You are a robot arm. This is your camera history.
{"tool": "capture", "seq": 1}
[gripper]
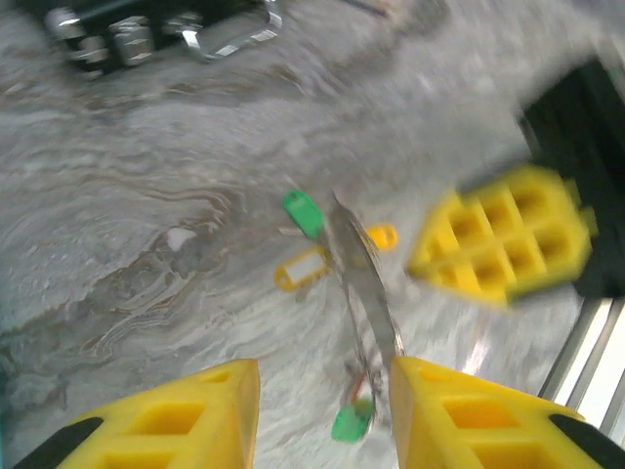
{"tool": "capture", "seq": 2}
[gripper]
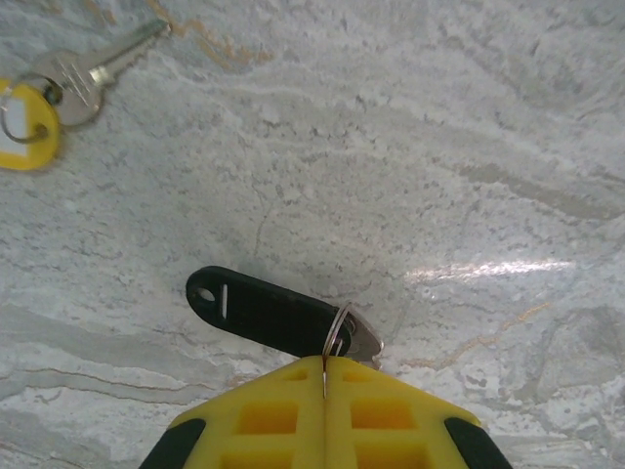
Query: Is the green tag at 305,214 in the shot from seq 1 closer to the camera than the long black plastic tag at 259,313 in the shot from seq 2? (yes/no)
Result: No.
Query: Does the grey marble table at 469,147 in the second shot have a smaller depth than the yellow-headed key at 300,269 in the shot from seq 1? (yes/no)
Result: Yes.
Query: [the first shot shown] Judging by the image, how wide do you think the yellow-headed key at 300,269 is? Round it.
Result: 0.02 m.
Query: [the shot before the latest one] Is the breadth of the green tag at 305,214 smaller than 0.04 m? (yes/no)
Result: Yes.
